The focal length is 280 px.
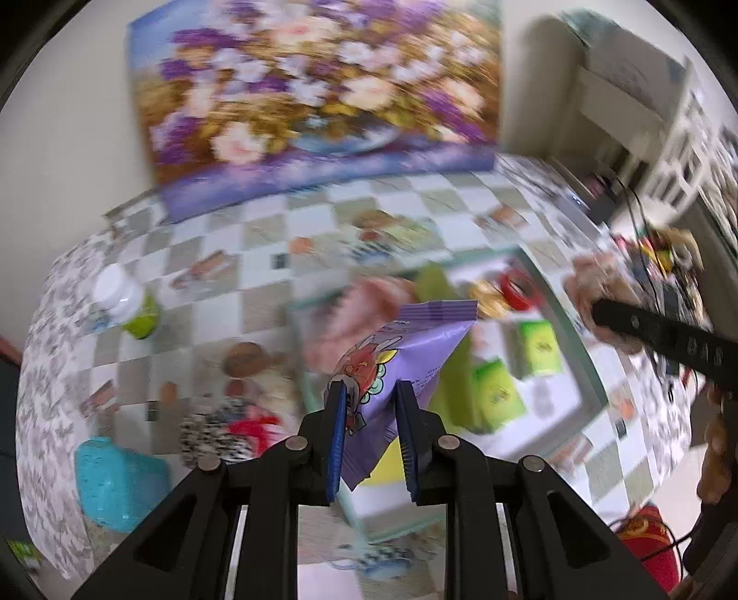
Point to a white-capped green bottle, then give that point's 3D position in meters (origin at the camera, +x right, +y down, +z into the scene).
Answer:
(125,299), at (-0.260, -0.018, 0.221)

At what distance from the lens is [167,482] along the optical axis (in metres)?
0.202

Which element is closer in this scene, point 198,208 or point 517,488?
point 517,488

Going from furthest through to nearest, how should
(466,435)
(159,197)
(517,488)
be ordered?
(159,197), (466,435), (517,488)

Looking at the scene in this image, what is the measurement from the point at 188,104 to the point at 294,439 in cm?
45.3

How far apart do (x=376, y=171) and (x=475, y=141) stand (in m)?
0.190

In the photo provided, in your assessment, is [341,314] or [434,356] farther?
[341,314]

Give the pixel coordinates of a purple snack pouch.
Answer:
[406,356]

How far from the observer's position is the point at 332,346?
0.241 m

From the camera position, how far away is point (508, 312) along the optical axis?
305 millimetres

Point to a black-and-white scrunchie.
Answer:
(215, 434)

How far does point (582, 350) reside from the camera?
10.11 inches

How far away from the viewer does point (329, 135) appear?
35.9cm

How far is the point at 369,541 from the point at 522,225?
1.490 feet

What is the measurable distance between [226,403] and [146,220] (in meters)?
0.402

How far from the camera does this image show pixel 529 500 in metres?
0.050

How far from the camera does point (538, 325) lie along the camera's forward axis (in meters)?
0.270

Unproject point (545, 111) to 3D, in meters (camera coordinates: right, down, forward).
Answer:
(0.409, -0.473, 0.424)

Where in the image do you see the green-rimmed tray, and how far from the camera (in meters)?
(579,365), 0.262 meters

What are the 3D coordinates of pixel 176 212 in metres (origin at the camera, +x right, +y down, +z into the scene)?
(-0.318, -0.174, 0.369)

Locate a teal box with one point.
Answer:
(118, 480)

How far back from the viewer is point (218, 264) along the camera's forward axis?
0.337 meters
